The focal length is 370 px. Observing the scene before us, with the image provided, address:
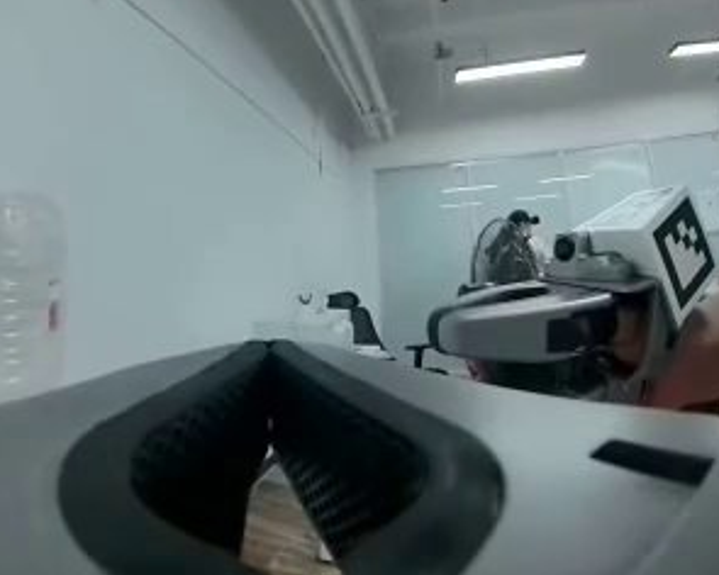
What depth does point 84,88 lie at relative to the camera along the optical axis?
77.0 cm

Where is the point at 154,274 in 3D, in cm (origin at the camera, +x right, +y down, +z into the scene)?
(-71.8, -1.4, 120.0)

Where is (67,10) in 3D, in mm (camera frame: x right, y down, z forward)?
(-834, -761, 631)

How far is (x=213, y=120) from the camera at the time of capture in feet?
4.859

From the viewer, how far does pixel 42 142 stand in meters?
0.679

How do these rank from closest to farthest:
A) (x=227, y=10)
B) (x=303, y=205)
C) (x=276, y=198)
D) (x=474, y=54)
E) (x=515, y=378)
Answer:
(x=515, y=378) < (x=227, y=10) < (x=276, y=198) < (x=303, y=205) < (x=474, y=54)

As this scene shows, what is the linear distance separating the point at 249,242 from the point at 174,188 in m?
0.655

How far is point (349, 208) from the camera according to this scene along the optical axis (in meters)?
3.995

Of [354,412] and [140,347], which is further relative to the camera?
[140,347]

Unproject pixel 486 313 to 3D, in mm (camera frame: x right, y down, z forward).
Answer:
(70, 16, 214)

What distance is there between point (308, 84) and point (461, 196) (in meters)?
2.145

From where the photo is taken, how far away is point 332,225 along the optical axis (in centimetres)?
340.3

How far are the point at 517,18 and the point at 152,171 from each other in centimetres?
391.5

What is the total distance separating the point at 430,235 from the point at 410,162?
0.870 m

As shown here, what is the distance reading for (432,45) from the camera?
10.987 feet

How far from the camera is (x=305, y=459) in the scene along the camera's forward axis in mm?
103

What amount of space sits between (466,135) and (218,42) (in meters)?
3.287

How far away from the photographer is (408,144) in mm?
4143

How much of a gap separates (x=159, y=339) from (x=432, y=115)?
3.928 m

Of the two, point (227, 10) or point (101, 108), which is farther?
point (227, 10)

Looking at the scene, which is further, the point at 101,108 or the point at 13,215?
the point at 101,108

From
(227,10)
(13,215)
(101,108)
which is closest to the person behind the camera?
(13,215)

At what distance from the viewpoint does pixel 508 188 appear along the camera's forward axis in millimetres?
3981
